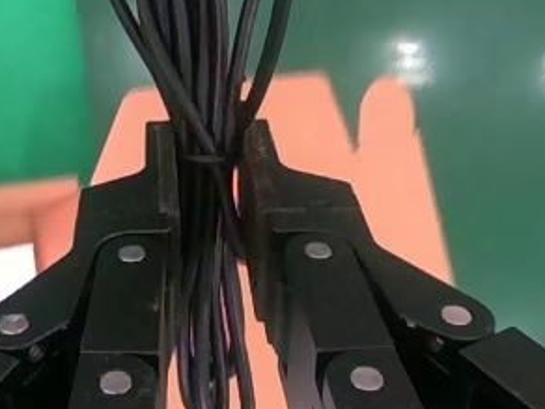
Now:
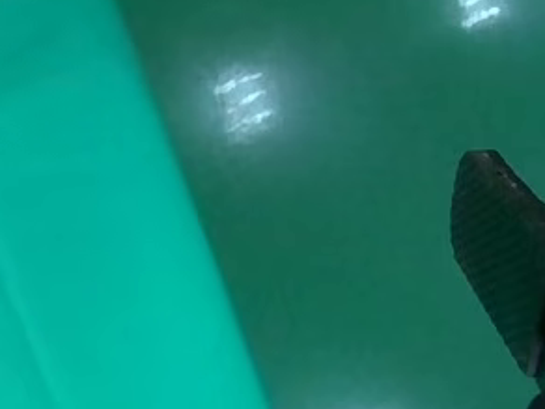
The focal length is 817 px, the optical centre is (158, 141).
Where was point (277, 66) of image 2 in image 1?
out of view
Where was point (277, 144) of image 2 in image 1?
out of view
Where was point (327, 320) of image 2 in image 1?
out of view
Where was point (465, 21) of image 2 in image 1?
out of view
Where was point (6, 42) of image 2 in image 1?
out of view
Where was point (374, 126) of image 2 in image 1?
out of view
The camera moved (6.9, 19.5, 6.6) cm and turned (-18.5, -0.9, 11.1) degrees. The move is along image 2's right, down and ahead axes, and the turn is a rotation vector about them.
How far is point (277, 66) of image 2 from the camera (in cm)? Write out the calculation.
Match in image 1: out of view, so can't triangulate
Depth by eye ≈ 45.1 cm
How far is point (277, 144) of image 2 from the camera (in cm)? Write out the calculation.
Match in image 1: out of view, so can't triangulate
Depth by eye ≈ 44.8 cm
